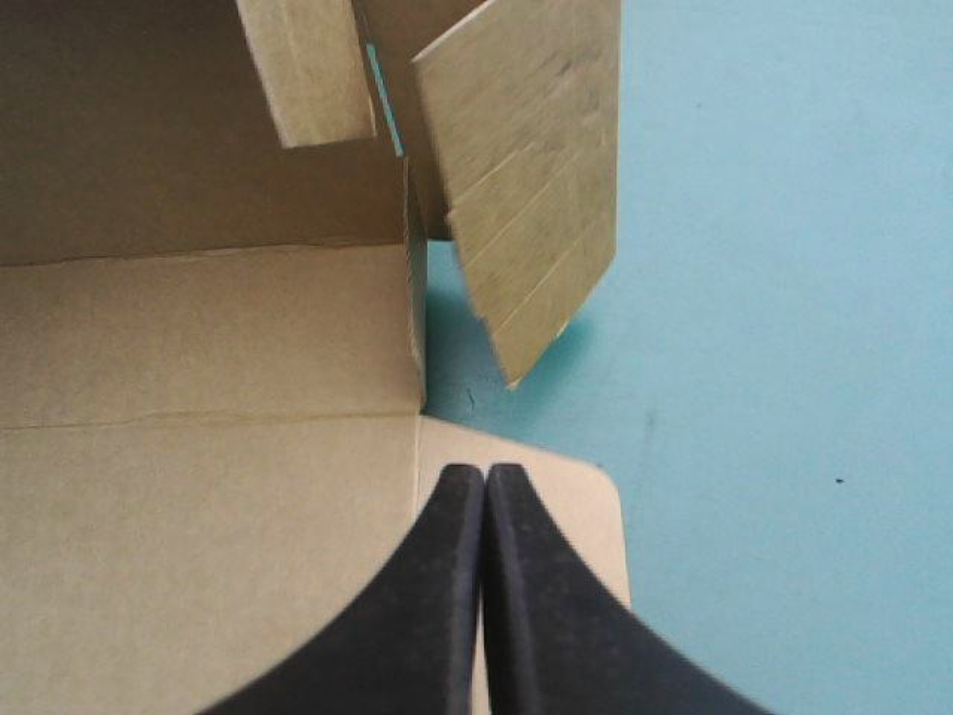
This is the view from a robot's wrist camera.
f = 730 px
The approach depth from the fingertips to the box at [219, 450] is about 23.5 centimeters.
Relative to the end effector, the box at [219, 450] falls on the left.
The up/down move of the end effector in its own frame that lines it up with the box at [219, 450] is 12.6 centimeters down.
